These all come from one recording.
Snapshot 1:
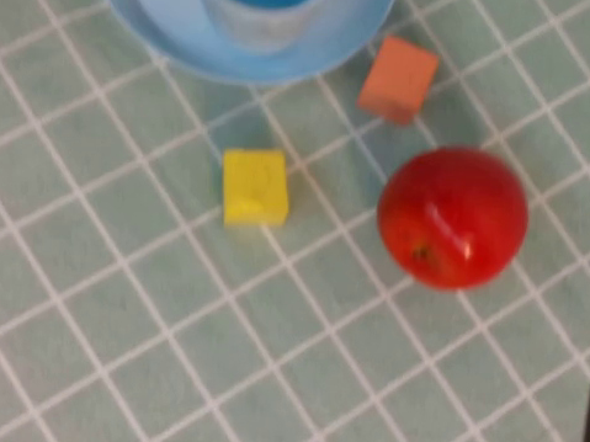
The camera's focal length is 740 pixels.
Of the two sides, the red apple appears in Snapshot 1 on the right.
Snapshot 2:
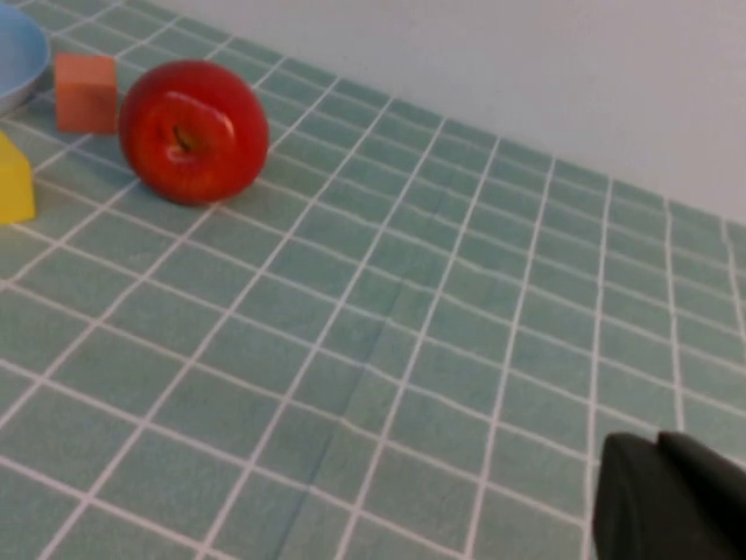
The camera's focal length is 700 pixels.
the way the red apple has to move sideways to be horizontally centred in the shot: right.
